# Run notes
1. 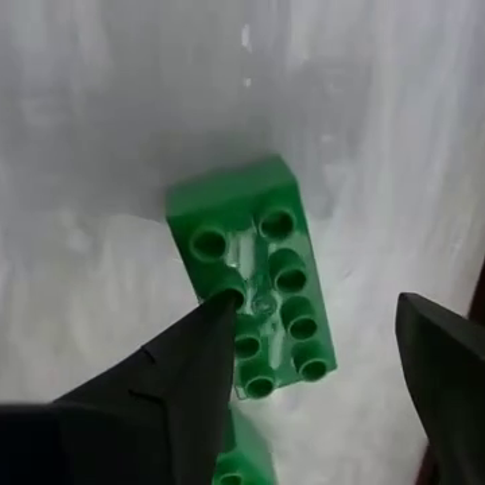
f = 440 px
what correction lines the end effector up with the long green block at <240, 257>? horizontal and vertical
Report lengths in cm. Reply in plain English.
Just 1.7 cm left and 1.5 cm up.
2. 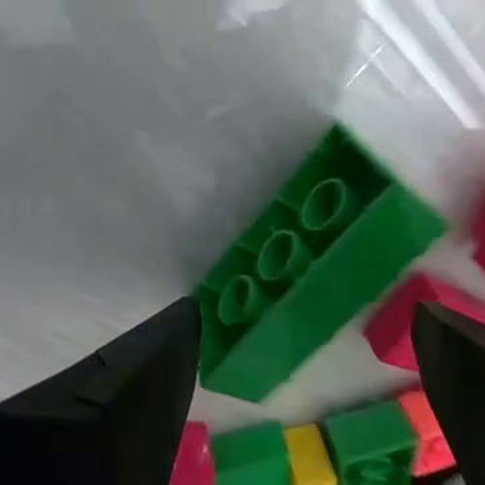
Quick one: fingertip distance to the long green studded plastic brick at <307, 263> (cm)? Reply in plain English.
1.9 cm, roughly.
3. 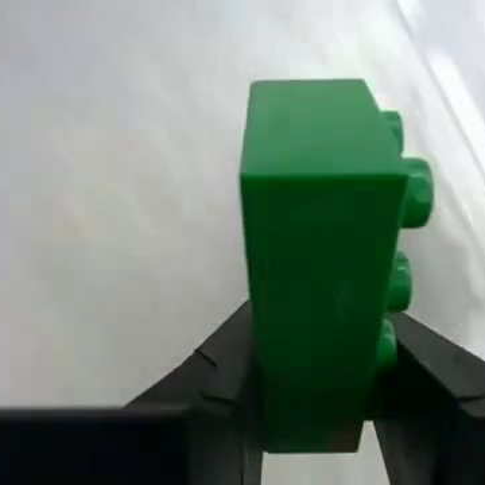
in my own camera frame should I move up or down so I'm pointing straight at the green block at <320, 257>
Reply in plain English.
Shift up.
